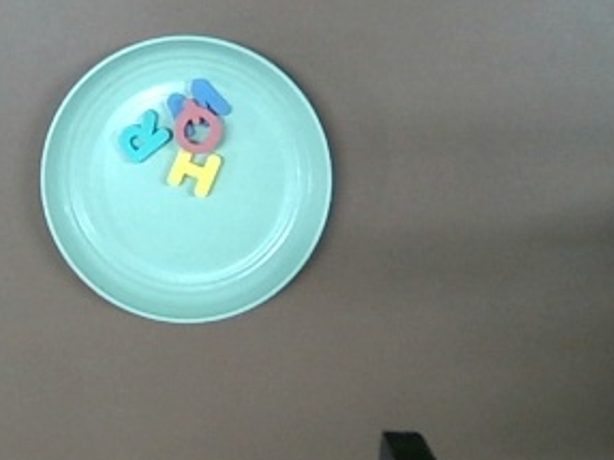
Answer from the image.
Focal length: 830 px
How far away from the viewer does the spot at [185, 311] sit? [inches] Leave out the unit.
23.1

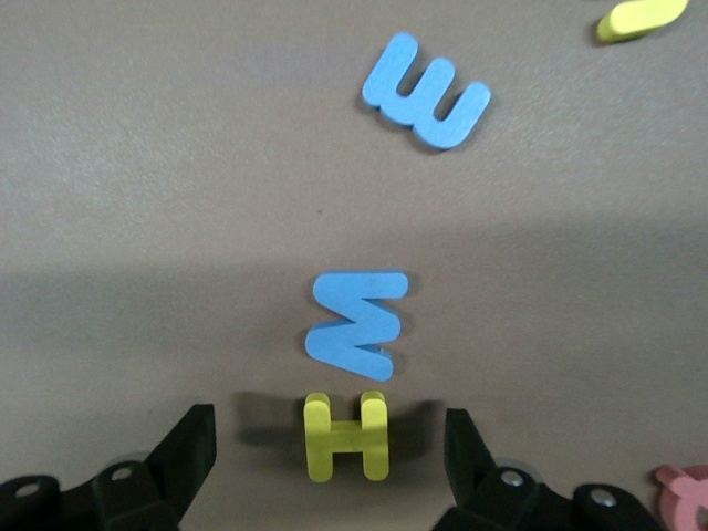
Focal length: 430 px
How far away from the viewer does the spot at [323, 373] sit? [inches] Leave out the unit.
6.2

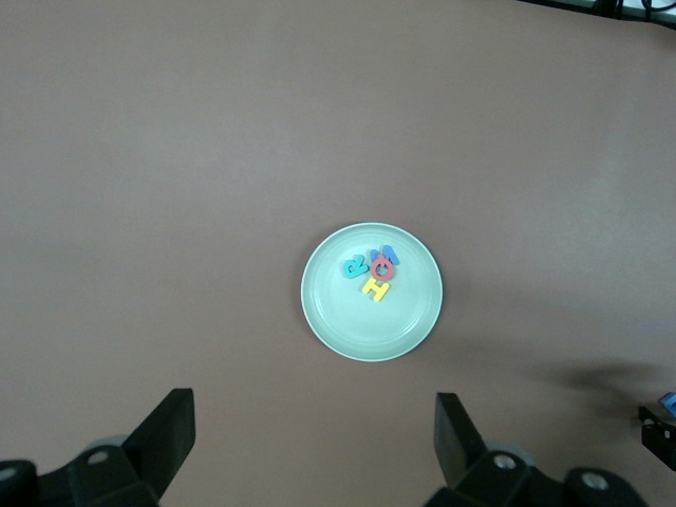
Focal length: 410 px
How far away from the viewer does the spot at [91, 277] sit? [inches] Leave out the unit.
24.7

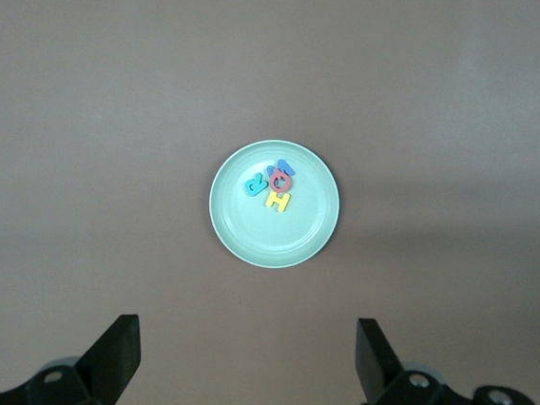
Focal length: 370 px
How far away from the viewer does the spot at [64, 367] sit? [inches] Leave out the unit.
4.5

